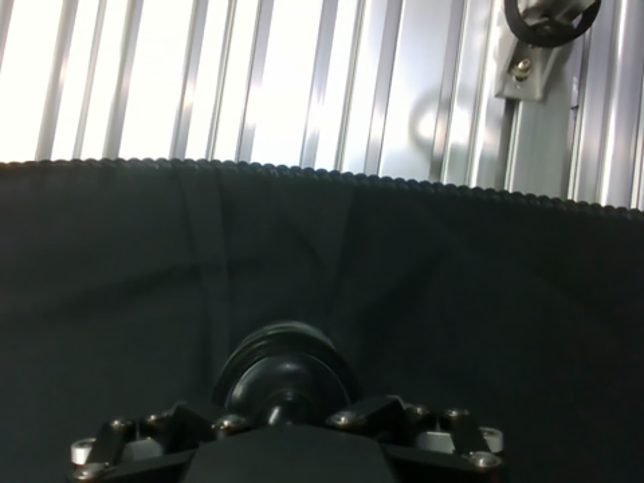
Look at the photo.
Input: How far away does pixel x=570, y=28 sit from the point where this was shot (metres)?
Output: I'd estimate 0.342 metres.
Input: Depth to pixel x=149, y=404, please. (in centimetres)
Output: It's 35.2 centimetres away.
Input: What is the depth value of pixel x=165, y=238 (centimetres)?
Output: That's 35.5 centimetres.
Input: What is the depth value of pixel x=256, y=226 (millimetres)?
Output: Roughly 359 millimetres from the viewpoint.
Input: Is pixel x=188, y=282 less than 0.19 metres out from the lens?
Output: No.
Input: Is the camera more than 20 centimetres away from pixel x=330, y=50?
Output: Yes.
